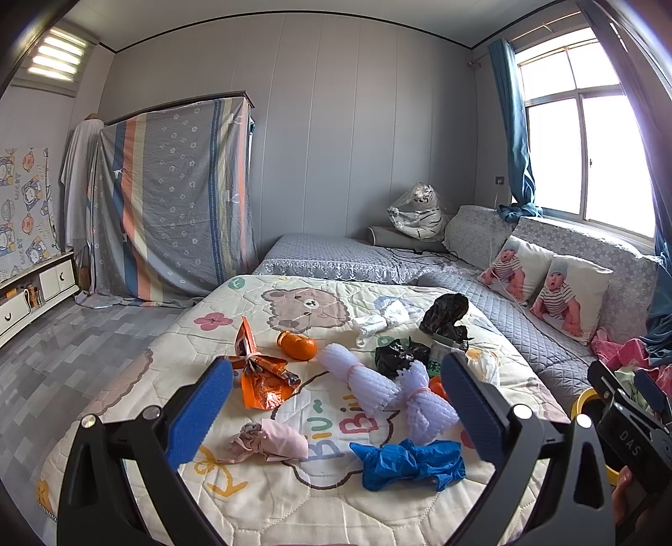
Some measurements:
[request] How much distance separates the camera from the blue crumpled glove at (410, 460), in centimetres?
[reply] Approx. 19.8 centimetres.
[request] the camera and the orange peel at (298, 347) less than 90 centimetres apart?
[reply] Yes.
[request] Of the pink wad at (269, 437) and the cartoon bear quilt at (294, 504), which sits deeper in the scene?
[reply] The pink wad.
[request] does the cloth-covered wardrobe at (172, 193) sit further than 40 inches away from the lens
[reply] Yes.
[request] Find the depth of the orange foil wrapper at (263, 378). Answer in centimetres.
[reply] Approx. 31.1 centimetres.
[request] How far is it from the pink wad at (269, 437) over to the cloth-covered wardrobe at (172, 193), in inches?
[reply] Approx. 79.0 inches.
